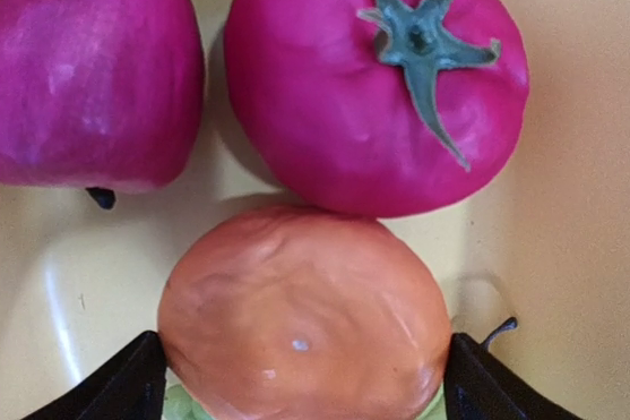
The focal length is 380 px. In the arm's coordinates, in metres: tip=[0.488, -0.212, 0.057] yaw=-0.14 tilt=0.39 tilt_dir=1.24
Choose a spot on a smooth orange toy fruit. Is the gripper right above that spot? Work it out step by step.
Smooth orange toy fruit: at (308, 314)
Spot straight below the gripper: (304, 357)
Error right in the picture: about -0.001 m
Error up in the picture: about 0.019 m
Picture right, in the arm's axes = (cos(yaw), sin(yaw)) = (cos(-0.14), sin(-0.14)) = (0.990, -0.140)
Picture up, in the arm's axes = (-sin(yaw), cos(yaw)) = (0.140, 0.990)
Move = error right * picture right + error up * picture up = -0.001 * (0.990, -0.140) + 0.019 * (0.140, 0.990) = (0.002, 0.019) m
Goal = tip + move = (0.488, -0.212) + (0.002, 0.019) = (0.490, -0.193) m
Length of the move = sqrt(0.002^2 + 0.019^2) = 0.019 m
Lined up (within 0.02 m)? 0.019 < 0.02, so yes
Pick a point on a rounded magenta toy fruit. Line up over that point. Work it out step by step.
Rounded magenta toy fruit: at (70, 62)
Spot straight below the gripper: (304, 357)
Error right in the picture: about -0.047 m
Error up in the picture: about 0.072 m
Picture right, in the arm's axes = (cos(yaw), sin(yaw)) = (cos(-0.14), sin(-0.14)) = (0.990, -0.140)
Picture up, in the arm's axes = (-sin(yaw), cos(yaw)) = (0.140, 0.990)
Move = error right * picture right + error up * picture up = -0.047 * (0.990, -0.140) + 0.072 * (0.140, 0.990) = (-0.036, 0.078) m
Goal = tip + move = (0.488, -0.212) + (-0.036, 0.078) = (0.452, -0.134) m
Length of the move = sqrt((-0.036)^2 + 0.078^2) = 0.086 m
Lined up before moving (within 0.02 m)? 0.086 >= 0.02, so no
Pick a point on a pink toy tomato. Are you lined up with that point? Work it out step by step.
Pink toy tomato: at (370, 68)
Spot straight below the gripper: (304, 357)
Error right in the picture: about 0.010 m
Error up in the picture: about 0.071 m
Picture right, in the arm's axes = (cos(yaw), sin(yaw)) = (cos(-0.14), sin(-0.14)) = (0.990, -0.140)
Picture up, in the arm's axes = (-sin(yaw), cos(yaw)) = (0.140, 0.990)
Move = error right * picture right + error up * picture up = 0.010 * (0.990, -0.140) + 0.071 * (0.140, 0.990) = (0.020, 0.069) m
Goal = tip + move = (0.488, -0.212) + (0.020, 0.069) = (0.508, -0.143) m
Length of the move = sqrt(0.020^2 + 0.069^2) = 0.072 m
Lined up (within 0.02 m)? 0.072 >= 0.02, so no
